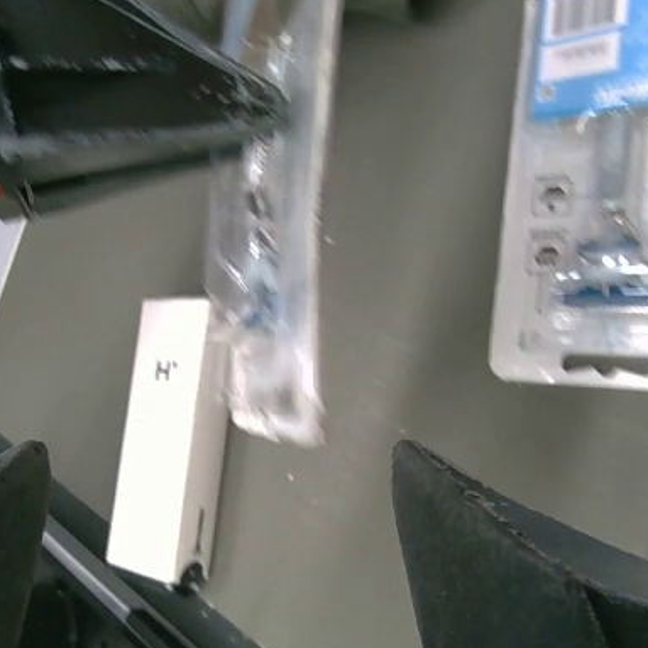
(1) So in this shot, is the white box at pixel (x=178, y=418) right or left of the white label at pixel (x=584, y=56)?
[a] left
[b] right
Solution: [a] left
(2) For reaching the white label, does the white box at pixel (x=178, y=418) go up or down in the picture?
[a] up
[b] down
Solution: [a] up
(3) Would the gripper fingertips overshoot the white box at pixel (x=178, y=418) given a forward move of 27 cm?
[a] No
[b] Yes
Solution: [b] Yes
